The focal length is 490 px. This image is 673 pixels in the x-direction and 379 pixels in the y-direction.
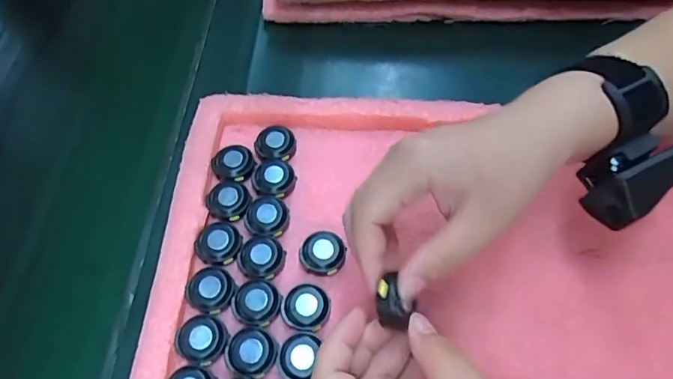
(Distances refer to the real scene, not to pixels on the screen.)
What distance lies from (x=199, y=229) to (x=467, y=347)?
19.1cm

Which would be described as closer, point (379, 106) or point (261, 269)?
point (261, 269)

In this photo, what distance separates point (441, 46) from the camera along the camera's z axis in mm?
458

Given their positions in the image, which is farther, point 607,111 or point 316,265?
point 316,265

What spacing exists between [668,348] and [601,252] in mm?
68

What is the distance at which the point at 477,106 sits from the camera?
38.1 cm

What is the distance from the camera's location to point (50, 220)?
432 millimetres

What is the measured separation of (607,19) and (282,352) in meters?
0.41

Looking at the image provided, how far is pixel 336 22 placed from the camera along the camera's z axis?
1.494 ft

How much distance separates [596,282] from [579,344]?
0.04 meters

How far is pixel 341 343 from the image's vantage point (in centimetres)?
23.9

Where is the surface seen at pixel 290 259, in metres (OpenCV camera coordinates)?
(-0.031, 0.048, 0.334)

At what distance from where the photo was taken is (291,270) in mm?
331

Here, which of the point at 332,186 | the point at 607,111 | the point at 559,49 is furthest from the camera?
the point at 559,49

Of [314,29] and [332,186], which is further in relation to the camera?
[314,29]

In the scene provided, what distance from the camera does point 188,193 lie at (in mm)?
348

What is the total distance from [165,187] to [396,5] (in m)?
0.26

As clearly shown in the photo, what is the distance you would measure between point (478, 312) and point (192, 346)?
180mm

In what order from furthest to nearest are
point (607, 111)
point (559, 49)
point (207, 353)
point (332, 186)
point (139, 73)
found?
point (139, 73) → point (559, 49) → point (332, 186) → point (207, 353) → point (607, 111)

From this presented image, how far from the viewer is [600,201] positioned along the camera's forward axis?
11.14 inches

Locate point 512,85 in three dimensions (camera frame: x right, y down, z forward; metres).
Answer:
(0.164, -0.097, 0.458)

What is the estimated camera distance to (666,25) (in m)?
0.31

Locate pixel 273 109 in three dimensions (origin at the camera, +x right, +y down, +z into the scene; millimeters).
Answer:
(-49, -63, 385)
